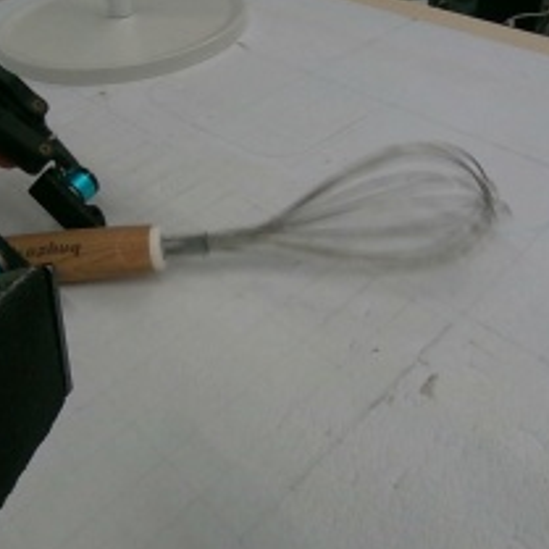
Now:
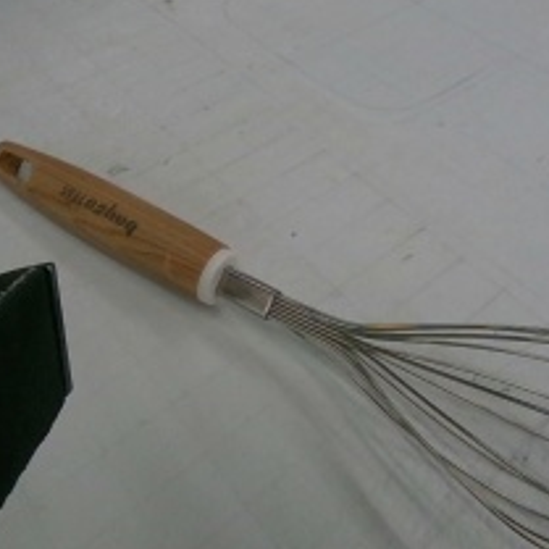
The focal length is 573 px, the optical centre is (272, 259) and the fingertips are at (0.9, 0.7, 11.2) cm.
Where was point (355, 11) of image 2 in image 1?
[259, 85]
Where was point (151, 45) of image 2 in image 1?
[87, 128]
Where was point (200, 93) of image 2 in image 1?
[129, 159]
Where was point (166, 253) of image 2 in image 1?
[115, 250]
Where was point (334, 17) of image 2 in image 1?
[241, 91]
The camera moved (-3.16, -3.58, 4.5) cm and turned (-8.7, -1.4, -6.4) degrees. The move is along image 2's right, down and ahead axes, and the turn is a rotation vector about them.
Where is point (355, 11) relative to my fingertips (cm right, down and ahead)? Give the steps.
In image 1: (259, 85)
Lens distortion: small
Corrected for the turn = (259, 85) rotated by (8.7, 1.4, 6.4) degrees = (298, -15)
Parallax in x = 298 − 355 = -57 px
Pixels from centre = 298 − 272 = 26 px
Depth = (focal length × move right − pixels from centre × move ahead) / parallax = (573 × (-3.16) − 26 × 4.5) / (-57) = (-1810.68 − 117) / (-57) = -1927.68 / (-57) = 33.8 cm
Right of the camera = (x − centre x) × depth / focal length = (355 − 272) × 33.8 / 573 = 4.9 cm
Down from the camera = (y − centre y) × depth / focal length = (11 − 259) × 33.8 / 573 = -14.6 cm
Offset = (right, down, depth) − fingertips = (4.9, -14.6, 33.8) − (0.9, 0.7, 11.2) = (4.0, -15.3, 22.6) cm
Between the fingers? no
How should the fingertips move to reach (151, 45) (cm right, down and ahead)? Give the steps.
In image 1: (87, 128)
Lens distortion: small
Corrected for the turn = (87, 128) rotated by (8.7, 1.4, 6.4) degrees = (115, 14)
Parallax in x = 115 − 151 = -36 px
Pixels from centre = 115 − 272 = -157 px
Depth = (focal length × move right − pixels from centre × move ahead) / parallax = (573 × (-3.16) − (-157) × 4.5) / (-36) = (-1810.68 − (-706.5)) / (-36) = -1104.18 / (-36) = 30.7 cm
Right of the camera = (x − centre x) × depth / focal length = (151 − 272) × 30.7 / 573 = -6.5 cm
Down from the camera = (y − centre y) × depth / focal length = (45 − 259) × 30.7 / 573 = -11.5 cm
Offset = (right, down, depth) − fingertips = (-6.5, -11.5, 30.7) − (0.9, 0.7, 11.2) = (-7.4, -12.2, 19.5) cm
Between the fingers? no
